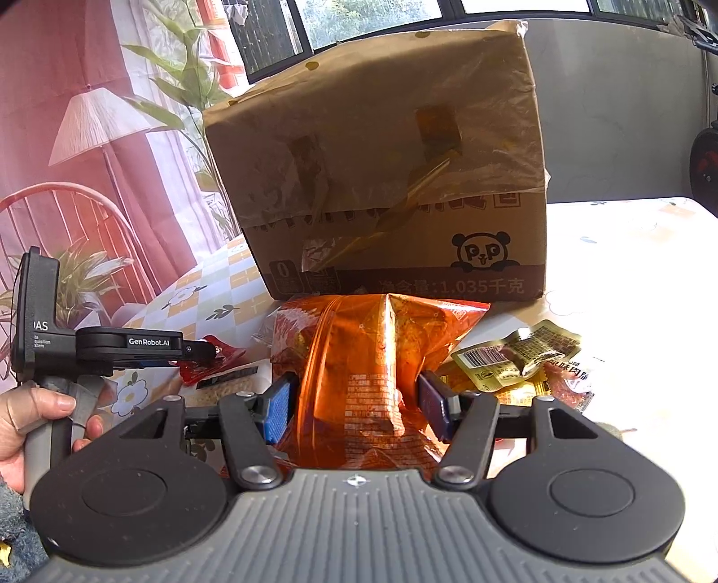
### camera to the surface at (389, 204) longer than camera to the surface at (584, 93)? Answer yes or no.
No.

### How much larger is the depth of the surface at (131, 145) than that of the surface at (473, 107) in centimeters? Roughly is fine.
30 centimeters.

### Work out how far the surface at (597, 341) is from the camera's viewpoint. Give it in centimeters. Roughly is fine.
20 centimeters.

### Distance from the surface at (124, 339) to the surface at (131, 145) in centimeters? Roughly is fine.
52 centimeters.

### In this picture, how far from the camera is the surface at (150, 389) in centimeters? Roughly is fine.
30 centimeters.

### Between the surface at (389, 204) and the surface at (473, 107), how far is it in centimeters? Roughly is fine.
10 centimeters.

